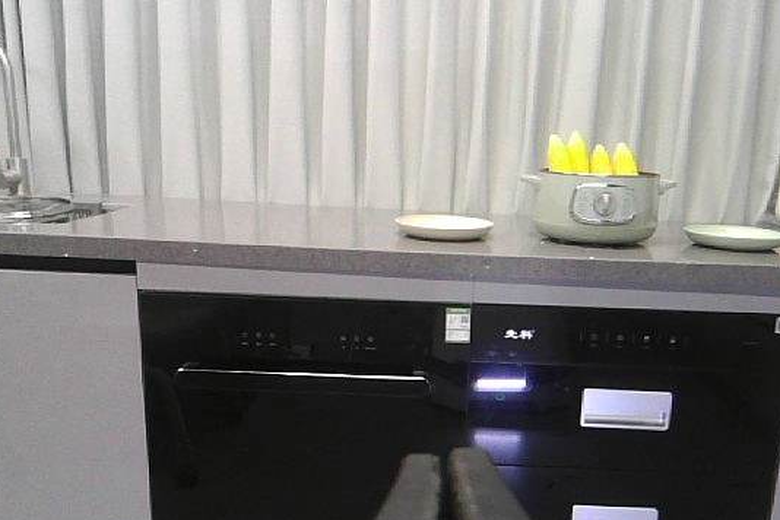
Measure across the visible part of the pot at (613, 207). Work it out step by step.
True span ≈ 23.1 cm
Edges: (535, 205), (658, 209)
Apparent span = √((658 - 535)² + (209 - 205)²) = 123 px
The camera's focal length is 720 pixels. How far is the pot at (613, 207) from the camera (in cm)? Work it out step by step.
Depth = focal length · true span / apparent span = 720 · 23.1 / 123 = 135.2 cm
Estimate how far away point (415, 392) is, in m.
1.307
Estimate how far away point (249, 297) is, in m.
1.267
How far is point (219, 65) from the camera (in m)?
1.778
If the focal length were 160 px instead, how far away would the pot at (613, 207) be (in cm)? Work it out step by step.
Depth = focal length · true span / apparent span = 160 · 23.1 / 123 = 30.0 cm
